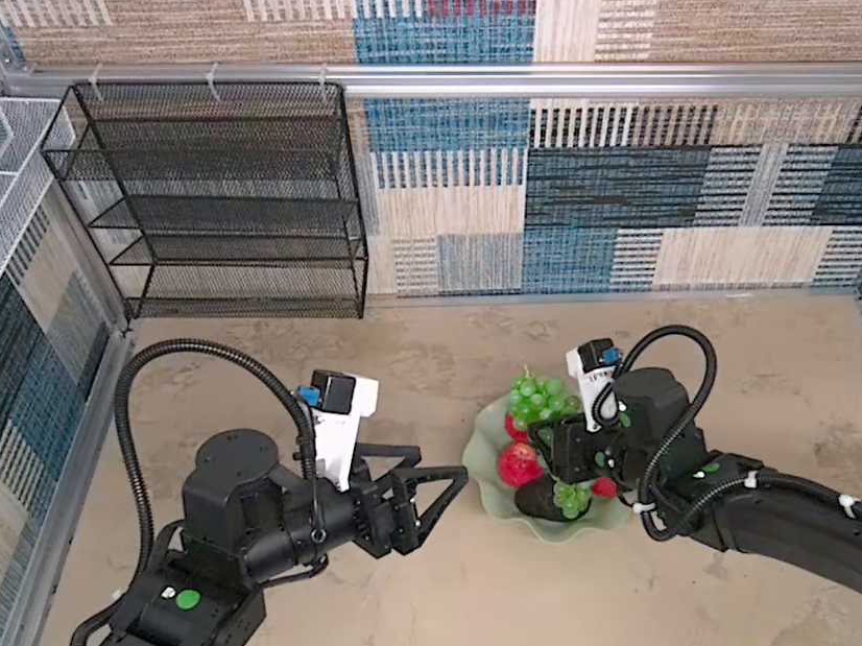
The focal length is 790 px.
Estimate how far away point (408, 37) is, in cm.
94.2
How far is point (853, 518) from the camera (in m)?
0.560
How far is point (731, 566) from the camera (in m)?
0.955
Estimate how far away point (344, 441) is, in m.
0.628
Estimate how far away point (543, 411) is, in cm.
89.1
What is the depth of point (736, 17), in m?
0.932
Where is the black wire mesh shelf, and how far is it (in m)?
(189, 198), 1.125 m
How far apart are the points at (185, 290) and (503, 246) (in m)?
0.504
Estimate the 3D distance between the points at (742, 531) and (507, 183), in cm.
64.5
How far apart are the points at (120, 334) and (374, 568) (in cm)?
61.5
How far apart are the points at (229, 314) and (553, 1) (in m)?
0.643
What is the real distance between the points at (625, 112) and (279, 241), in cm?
53.4
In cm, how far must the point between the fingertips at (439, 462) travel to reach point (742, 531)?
26.2
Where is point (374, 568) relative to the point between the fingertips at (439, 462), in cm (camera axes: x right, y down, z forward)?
-8.8, 15.2, 24.1
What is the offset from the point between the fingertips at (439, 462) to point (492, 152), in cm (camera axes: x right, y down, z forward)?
5.7, -38.3, 37.5
